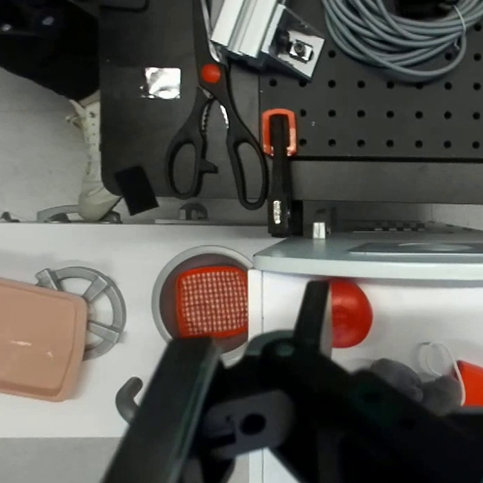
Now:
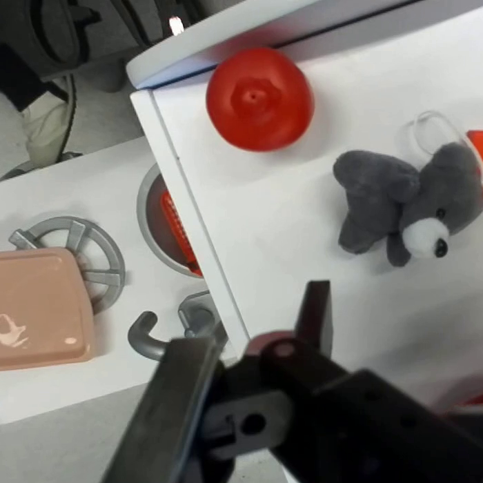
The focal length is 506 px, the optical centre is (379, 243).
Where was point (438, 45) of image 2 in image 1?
[456, 301]
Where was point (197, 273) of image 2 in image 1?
hidden
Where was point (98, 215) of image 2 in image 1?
[120, 277]
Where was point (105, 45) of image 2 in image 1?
[212, 189]
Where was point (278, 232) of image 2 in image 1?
hidden
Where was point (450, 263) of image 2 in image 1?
hidden
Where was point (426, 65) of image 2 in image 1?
[445, 311]
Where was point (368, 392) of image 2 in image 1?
on the gripper
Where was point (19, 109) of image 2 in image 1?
[131, 214]
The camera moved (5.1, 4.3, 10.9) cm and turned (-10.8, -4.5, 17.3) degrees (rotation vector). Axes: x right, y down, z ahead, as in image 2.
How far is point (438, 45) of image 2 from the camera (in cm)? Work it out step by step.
Match in image 1: (456, 301)
Lens distortion: small
Corrected for the turn = (456, 301) rotated by (10.8, 4.5, -17.3) degrees = (496, 175)
Parallax in y = 175 - 45 = 130 px
Pixels from centre = 175 - 243 = -68 px
Depth = (focal length * move down - pixels from centre * move ahead) / parallax = (506 * 4.3 - (-68) * 10.9) / 130 = (2175.8 - (-741.2)) / 130 = 2917 / 130 = 22.4 cm
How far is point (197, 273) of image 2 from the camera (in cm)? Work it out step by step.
Match in image 1: hidden, so can't triangulate
Depth by eye: about 63.0 cm
